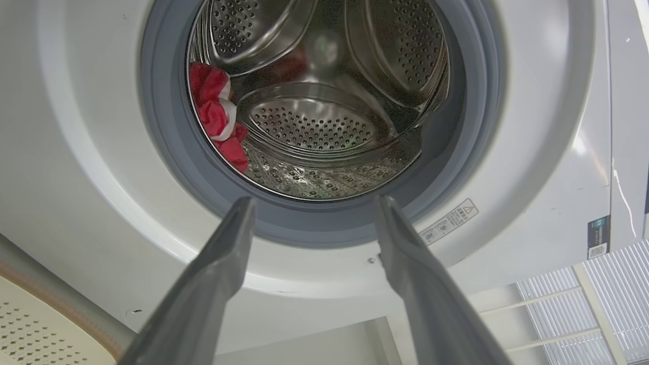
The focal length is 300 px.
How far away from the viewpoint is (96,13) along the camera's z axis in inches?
9.95

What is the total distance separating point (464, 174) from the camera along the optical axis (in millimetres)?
325

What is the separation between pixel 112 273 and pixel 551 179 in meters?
0.551

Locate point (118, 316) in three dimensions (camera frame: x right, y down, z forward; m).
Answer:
(-0.331, 0.216, 0.470)

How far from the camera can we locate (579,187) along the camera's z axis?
308mm

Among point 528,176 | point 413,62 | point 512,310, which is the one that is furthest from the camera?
point 512,310

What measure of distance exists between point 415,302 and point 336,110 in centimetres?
65.0

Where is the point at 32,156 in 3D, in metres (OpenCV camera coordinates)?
(-0.314, -0.028, 0.311)

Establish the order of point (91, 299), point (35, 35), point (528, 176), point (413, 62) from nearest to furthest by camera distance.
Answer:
point (35, 35) → point (528, 176) → point (91, 299) → point (413, 62)

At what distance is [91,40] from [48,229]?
10.28 inches

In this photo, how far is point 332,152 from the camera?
0.746m

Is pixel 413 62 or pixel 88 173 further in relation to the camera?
pixel 413 62

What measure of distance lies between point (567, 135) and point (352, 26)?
17.27 inches

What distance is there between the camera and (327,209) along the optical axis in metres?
0.419

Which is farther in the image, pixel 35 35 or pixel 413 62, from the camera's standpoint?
pixel 413 62

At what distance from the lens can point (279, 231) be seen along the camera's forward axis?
37.7 cm

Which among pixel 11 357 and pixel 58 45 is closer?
pixel 58 45

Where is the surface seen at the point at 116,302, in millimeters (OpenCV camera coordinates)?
(-320, 185, 449)

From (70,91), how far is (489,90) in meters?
0.398

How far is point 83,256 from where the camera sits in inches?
15.54

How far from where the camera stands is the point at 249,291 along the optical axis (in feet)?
1.351

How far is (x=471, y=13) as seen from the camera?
245 millimetres

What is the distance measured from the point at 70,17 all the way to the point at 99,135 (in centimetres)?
11.4
